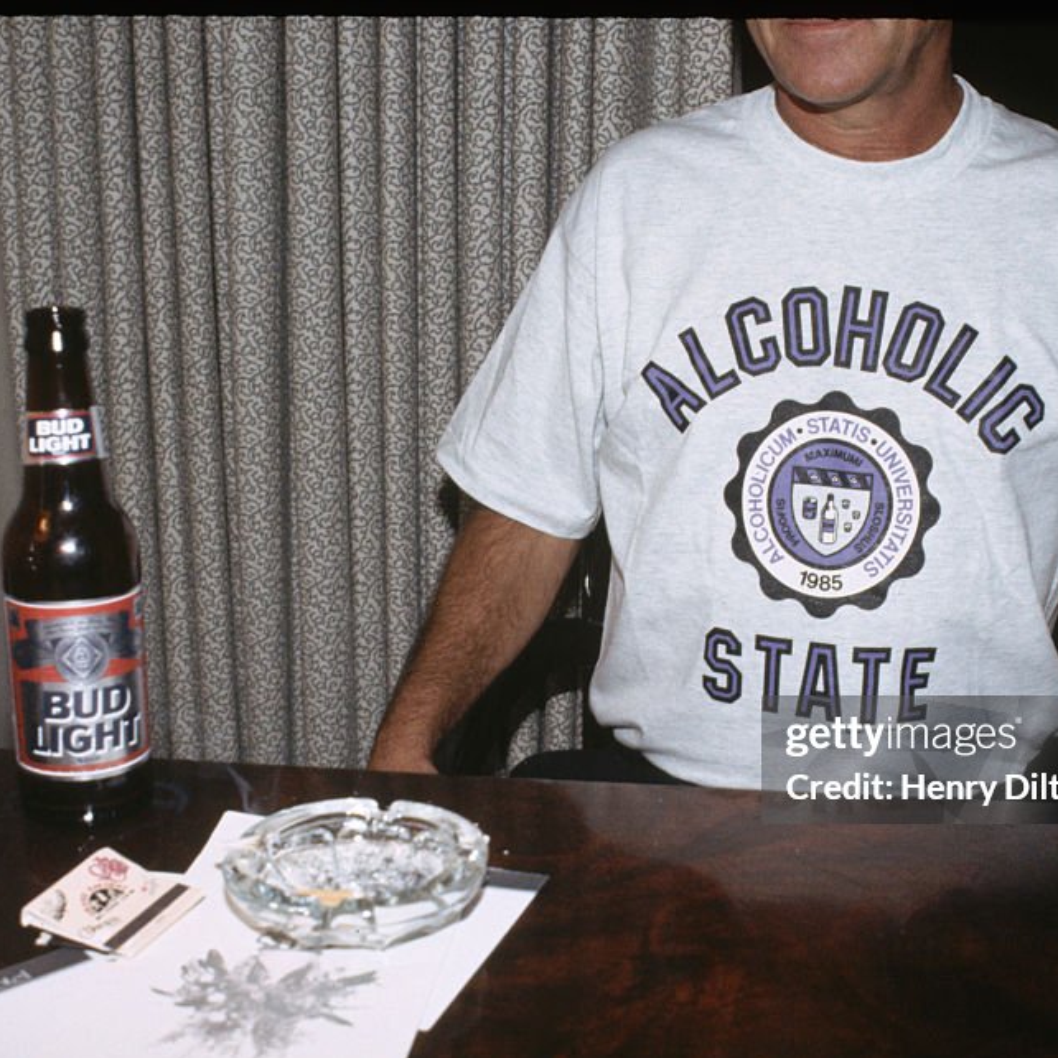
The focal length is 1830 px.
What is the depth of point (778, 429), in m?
1.03
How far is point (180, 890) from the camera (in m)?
0.76
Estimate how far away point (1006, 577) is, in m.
1.04
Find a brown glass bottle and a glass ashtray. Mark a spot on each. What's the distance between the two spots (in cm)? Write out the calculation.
Brown glass bottle: at (74, 599), depth ≈ 80.1 cm
Glass ashtray: at (355, 872), depth ≈ 74.9 cm
Difference in the image plane ≈ 17.1 cm
Depth difference = 80.1 - 74.9 = 5.2 cm
Total distance = √(difference in the image plane² + depth difference²) = √(17.1² + 5.2²) = 17.9 cm
